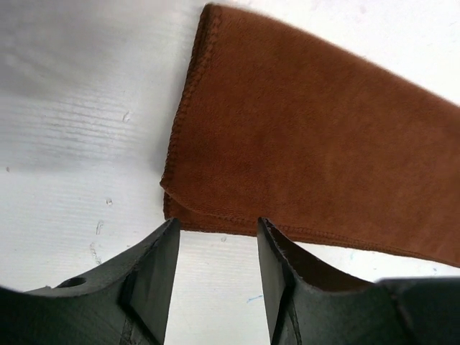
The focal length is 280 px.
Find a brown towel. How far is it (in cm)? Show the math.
Pixel: (296, 133)
Opposite edges: (308, 241), (334, 46)
Apparent size = √((334 - 308)² + (241 - 46)²) = 197 px
Physical size ≈ 15.7 cm
Depth = focal length · physical size / apparent size = 280 · 15.7 / 197 = 22.3 cm
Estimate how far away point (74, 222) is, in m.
0.195
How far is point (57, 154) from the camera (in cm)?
17.4
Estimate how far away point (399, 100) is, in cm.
21.0
